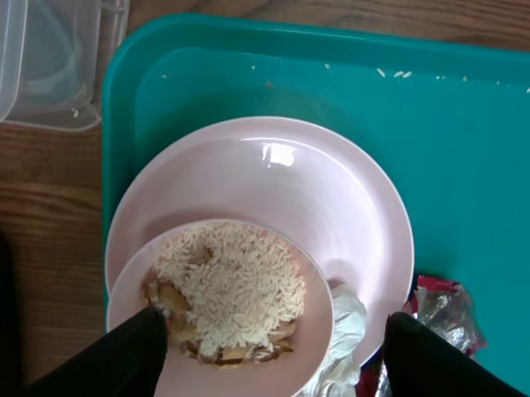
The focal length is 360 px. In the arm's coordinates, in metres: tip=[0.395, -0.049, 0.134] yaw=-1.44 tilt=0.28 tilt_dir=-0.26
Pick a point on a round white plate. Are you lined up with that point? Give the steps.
Round white plate: at (269, 171)
Going straight down, the gripper lands at: (252, 211)
Gap right in the picture ~ 0.010 m
Gap up in the picture ~ 0.026 m
Picture right, in the arm's axes = (cos(yaw), sin(yaw)) = (cos(-1.44), sin(-1.44)) = (0.130, -0.991)
Picture up, in the arm's axes = (-sin(yaw), cos(yaw)) = (0.991, 0.130)
Move = gap right * picture right + gap up * picture up = 0.010 * (0.130, -0.991) + 0.026 * (0.991, 0.130) = (0.027, -0.007) m
Target = tip + move = (0.395, -0.049) + (0.027, -0.007) = (0.422, -0.056) m
Distance to move = sqrt(0.027**2 + (-0.007)**2) = 0.028 m
Lined up (within 0.02 m)? 0.028 >= 0.02, so no
